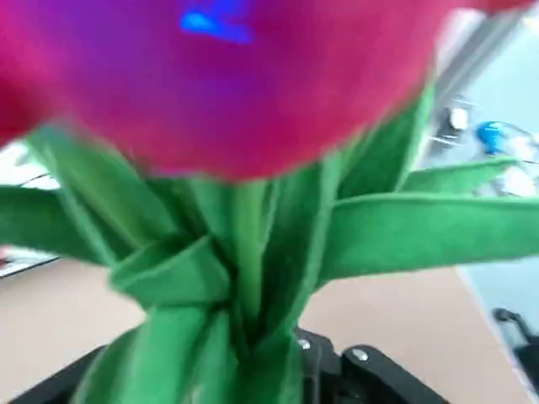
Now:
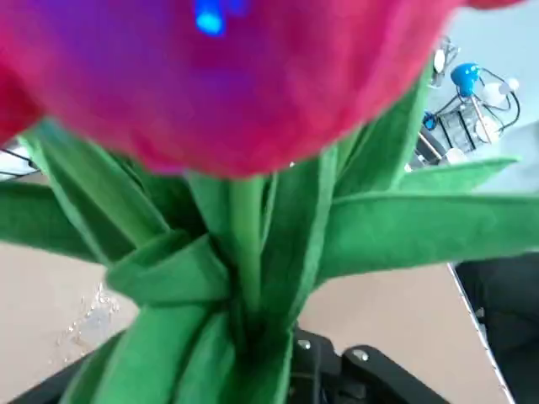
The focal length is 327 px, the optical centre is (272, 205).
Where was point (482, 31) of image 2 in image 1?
[499, 89]
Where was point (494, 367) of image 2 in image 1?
out of view
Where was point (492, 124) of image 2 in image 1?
[522, 177]
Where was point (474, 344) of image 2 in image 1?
out of view
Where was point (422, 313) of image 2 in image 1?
out of view
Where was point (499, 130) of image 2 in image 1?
[531, 184]
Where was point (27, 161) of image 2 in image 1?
hidden
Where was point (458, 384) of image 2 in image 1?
out of view
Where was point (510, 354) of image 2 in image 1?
out of view
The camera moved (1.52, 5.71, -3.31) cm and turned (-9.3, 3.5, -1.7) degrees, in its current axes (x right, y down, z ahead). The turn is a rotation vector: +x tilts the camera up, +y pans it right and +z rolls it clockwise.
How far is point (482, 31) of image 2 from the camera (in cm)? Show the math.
In image 1: (499, 89)
Lens distortion: small
Corrected for the turn = (499, 89) rotated by (9.3, -3.5, 1.7) degrees = (490, 38)
Parallax in x = 490 - 482 = 8 px, too small to triangulate
Estimated depth ~ 157.5 cm
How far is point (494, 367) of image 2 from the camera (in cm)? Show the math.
In image 1: out of view, so can't triangulate
Estimated depth ~ 66.7 cm
